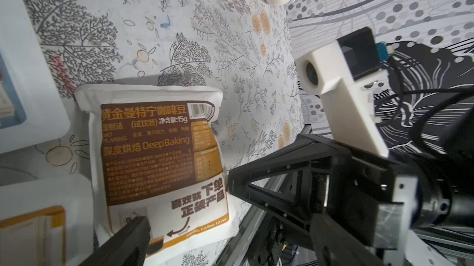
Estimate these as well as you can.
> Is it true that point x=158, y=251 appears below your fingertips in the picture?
yes
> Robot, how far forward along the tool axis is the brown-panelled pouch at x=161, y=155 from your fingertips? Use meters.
0.028 m
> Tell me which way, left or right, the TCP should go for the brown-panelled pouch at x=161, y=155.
left
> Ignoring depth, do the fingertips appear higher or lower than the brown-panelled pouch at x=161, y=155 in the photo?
lower
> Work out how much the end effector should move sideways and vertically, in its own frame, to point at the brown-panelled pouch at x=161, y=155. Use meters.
left: 0.042 m, then up: 0.021 m
